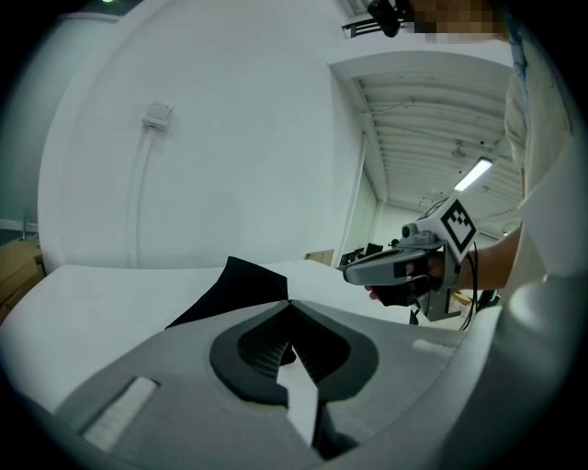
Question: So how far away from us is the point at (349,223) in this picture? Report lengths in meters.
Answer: 1.776

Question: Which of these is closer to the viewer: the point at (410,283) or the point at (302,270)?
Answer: point at (410,283)

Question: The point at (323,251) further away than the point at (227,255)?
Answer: yes

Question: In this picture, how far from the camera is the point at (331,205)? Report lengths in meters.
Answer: 1.300

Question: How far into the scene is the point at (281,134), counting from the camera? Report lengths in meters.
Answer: 0.653

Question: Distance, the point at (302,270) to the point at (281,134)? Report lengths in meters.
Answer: 0.725

